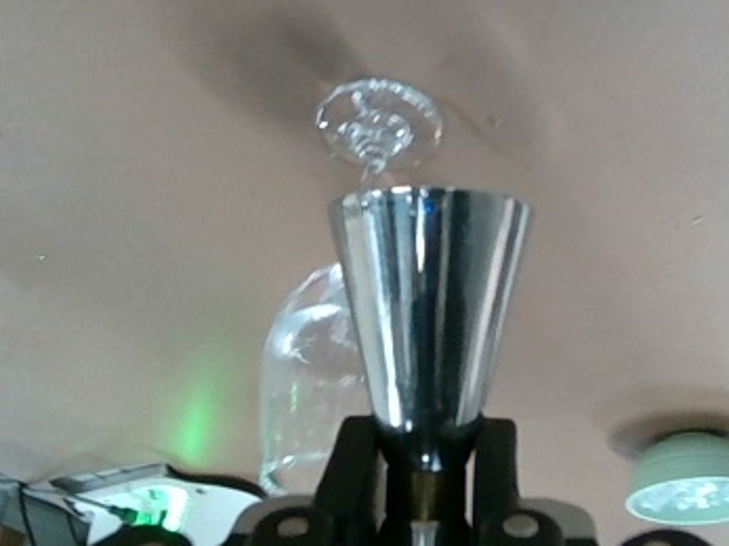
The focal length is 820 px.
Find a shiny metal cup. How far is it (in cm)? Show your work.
Position in the image: (425, 253)
Edge pixels: (380, 424), (435, 189)
Size in pixels = sqrt((435 - 380)**2 + (424 - 189)**2) = 241 px
Physical size ~ 4.3 cm
Distance from the camera = focal length * physical size / size in pixels = 820 * 4.3 / 241 = 14.6 cm
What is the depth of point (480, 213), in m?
0.138
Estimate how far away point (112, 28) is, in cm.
39.2
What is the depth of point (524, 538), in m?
0.115
